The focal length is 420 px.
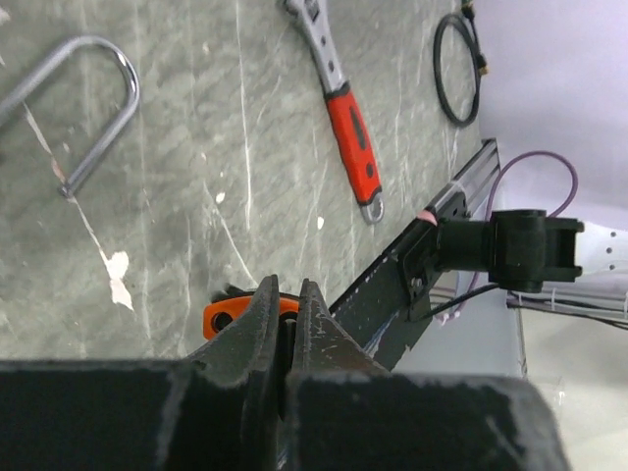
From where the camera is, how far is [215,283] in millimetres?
279

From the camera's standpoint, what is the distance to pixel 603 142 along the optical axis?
0.624 m

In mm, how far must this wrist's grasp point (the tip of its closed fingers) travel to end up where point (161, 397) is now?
116

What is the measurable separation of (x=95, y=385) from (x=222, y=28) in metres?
0.289

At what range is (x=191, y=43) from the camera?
0.261 metres

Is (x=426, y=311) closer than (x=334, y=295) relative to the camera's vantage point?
No

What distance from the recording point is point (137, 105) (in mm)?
235

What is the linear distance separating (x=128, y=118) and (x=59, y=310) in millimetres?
106

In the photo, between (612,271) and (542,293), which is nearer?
(612,271)

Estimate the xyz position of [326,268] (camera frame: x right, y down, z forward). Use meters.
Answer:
(0.011, 0.029, 0.369)

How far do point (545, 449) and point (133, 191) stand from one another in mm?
238

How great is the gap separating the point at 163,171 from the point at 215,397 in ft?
0.745

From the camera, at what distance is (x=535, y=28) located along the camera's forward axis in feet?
1.994

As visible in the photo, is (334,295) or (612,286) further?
(612,286)

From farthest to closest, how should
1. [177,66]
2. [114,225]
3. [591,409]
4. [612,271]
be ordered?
[591,409]
[612,271]
[177,66]
[114,225]

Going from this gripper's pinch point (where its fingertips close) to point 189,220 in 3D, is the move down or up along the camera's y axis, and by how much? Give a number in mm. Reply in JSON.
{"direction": "up", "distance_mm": 28}

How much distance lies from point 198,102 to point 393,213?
257mm

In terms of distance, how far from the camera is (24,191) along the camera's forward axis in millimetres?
194

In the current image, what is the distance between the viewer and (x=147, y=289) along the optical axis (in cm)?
24.2

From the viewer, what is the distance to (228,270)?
287 mm

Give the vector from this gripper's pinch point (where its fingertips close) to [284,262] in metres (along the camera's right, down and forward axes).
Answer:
(-0.017, 0.002, 0.179)

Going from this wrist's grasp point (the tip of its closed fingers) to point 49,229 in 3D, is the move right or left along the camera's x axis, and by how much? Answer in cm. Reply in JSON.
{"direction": "left", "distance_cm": 12.1}

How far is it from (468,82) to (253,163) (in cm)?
45.3

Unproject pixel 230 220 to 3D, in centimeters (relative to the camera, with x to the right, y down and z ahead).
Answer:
(-5.7, -1.0, 28.8)

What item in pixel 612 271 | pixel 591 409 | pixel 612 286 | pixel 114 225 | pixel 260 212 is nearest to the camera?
pixel 114 225

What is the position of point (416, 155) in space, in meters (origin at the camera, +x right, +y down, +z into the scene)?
(0.120, -0.094, 0.498)

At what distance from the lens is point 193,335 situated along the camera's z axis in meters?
0.267
